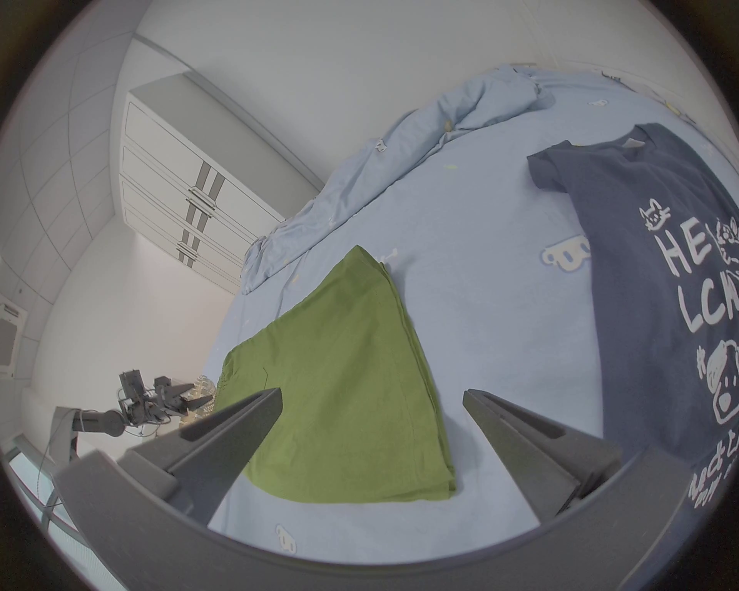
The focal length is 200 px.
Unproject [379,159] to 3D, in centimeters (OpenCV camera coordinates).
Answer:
(2.5, -33.7, 43.6)

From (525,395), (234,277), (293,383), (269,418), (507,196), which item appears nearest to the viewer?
(269,418)

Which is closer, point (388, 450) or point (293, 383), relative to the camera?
point (388, 450)

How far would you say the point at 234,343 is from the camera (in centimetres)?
62.6

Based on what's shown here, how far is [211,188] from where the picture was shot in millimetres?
982

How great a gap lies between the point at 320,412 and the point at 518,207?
32.1cm

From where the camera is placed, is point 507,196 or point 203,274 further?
point 203,274

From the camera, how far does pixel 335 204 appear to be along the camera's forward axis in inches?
19.84

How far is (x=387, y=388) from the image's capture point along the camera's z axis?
17.7 cm

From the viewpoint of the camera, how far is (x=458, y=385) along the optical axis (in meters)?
0.143

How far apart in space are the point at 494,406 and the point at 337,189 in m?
0.600

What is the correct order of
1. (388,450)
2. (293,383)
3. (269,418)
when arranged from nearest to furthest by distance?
1. (269,418)
2. (388,450)
3. (293,383)

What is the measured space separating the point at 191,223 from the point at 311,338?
1.774 meters

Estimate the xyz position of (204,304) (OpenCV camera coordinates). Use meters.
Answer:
(-2.090, 0.109, 2.077)

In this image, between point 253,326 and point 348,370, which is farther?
point 253,326

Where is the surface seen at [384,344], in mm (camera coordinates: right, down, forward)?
(16, 51, 208)

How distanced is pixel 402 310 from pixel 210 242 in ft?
6.253

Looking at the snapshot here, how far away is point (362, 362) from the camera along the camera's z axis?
213 mm

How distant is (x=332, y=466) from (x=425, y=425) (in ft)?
0.331

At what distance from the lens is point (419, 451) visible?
0.125 meters

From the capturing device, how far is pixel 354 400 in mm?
189

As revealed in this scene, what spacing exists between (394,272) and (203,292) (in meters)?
2.709

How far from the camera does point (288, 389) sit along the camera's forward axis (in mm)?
271
